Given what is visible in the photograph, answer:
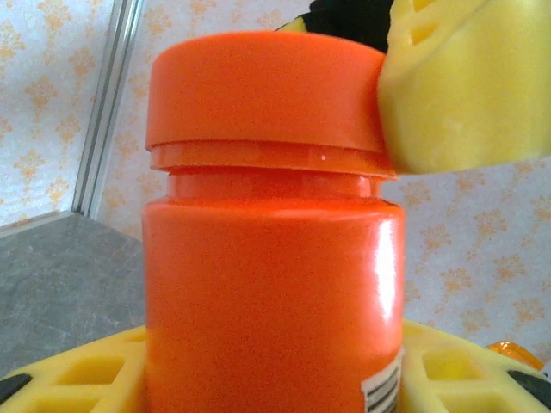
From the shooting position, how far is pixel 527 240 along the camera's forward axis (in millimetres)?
606

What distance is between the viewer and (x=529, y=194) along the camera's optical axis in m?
0.59

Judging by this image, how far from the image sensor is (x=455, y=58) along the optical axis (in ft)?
0.18

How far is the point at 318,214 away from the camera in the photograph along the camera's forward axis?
4.9 centimetres

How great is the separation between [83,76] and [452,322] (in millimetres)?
842

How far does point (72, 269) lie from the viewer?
51.8cm

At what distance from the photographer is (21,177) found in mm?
576

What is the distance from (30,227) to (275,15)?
572mm

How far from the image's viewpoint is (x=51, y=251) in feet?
1.77

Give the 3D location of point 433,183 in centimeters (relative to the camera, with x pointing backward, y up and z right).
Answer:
(-61.4, 4.3, 29.5)

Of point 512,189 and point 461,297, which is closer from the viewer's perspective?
point 512,189

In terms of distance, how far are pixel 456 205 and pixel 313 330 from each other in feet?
2.15

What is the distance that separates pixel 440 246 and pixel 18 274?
692 mm

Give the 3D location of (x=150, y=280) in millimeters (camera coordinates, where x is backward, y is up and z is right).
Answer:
(-58, -13, -21)

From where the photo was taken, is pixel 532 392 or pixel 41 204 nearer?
pixel 532 392

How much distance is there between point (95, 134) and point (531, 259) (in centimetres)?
86.6

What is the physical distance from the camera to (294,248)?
48 millimetres

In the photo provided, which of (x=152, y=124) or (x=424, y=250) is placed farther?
(x=424, y=250)

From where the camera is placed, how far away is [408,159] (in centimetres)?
6.0

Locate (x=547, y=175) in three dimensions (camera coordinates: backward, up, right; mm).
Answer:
(-578, 55, 475)

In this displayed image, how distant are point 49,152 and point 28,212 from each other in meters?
0.12

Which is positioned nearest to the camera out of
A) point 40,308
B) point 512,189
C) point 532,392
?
point 532,392

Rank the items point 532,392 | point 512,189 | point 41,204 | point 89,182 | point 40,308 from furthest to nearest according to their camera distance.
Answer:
point 89,182
point 41,204
point 512,189
point 40,308
point 532,392
